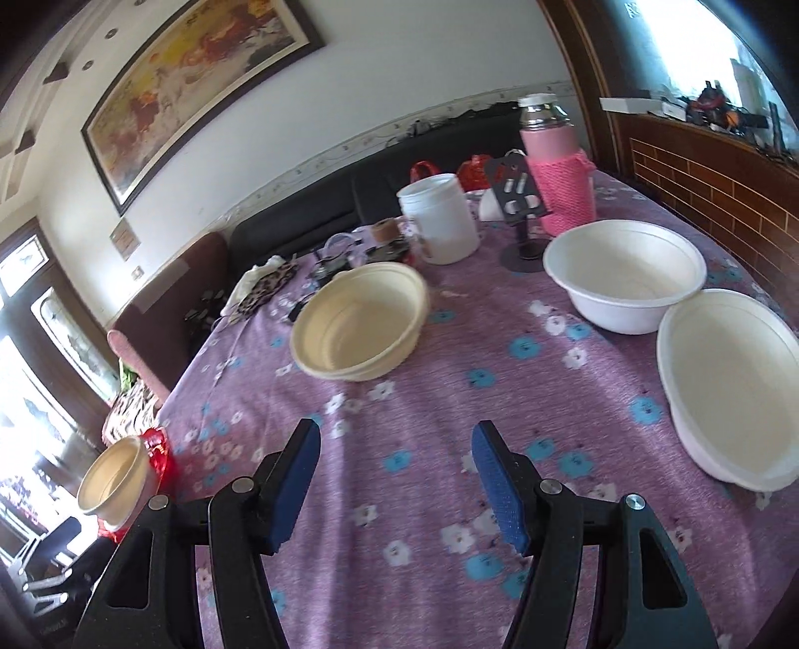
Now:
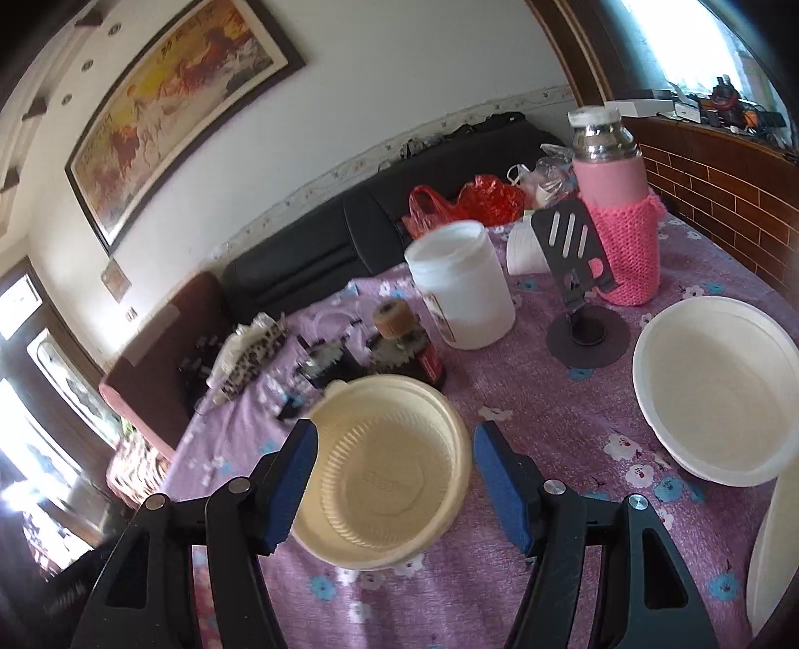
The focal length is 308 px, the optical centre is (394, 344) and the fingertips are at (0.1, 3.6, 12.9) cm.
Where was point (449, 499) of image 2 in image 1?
[411, 326]
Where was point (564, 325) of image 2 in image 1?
[513, 248]
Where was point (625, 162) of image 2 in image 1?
[557, 130]
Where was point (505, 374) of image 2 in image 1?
[465, 275]
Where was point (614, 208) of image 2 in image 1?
[547, 161]
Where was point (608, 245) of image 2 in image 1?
[544, 188]
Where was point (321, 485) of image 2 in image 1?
[322, 341]
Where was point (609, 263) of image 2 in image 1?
[544, 200]
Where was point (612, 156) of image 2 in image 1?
[547, 125]
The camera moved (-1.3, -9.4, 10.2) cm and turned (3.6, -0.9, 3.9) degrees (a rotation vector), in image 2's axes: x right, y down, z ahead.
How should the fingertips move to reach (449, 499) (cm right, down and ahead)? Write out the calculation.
Same point in image 1: (411, 326)
Lens distortion: too large to triangulate
Depth ≈ 16.2 cm
Right of the camera ≈ 3.2 cm
Down from the camera ≈ 9.1 cm
From the fingertips = (right, down, depth) - fingertips = (3.2, 9.1, 16.2) - (0.1, 3.6, 12.9) = (3.1, 5.5, 3.3) cm
Would closing now pinch that exact spot? no
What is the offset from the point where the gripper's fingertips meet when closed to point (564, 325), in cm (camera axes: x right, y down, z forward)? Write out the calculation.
Same point in image 1: (513, 248)
Lens distortion: too large to triangulate
Depth ≈ 27.0 cm
Right of the camera ≈ 16.7 cm
Down from the camera ≈ -1.9 cm
From the fingertips = (right, down, depth) - fingertips = (16.7, -1.9, 27.0) - (0.1, 3.6, 12.9) = (16.6, -5.5, 14.1) cm
Would closing now pinch that exact spot? no
